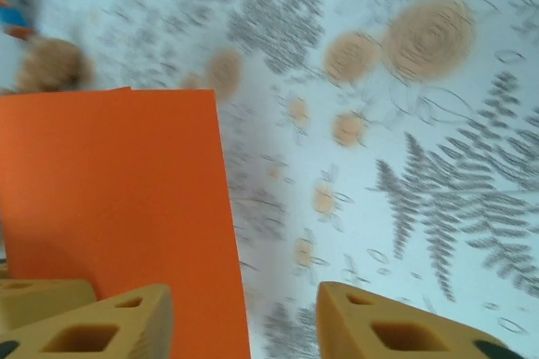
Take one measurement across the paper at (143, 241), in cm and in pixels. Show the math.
Real span: about 10.7 cm
Opposite edges: (8, 261), (233, 229)
Span in pixels = sqrt((233 - 8)^2 + (261 - 229)^2) = 227 px
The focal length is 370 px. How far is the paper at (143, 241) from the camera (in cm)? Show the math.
Distance = focal length * real span / span in pixels = 370 * 10.7 / 227 = 17.4 cm
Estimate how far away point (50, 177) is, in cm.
16.8
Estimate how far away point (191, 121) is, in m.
0.181
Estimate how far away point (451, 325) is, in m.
0.070
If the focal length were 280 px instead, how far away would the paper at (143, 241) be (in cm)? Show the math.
Distance = focal length * real span / span in pixels = 280 * 10.7 / 227 = 13.2 cm
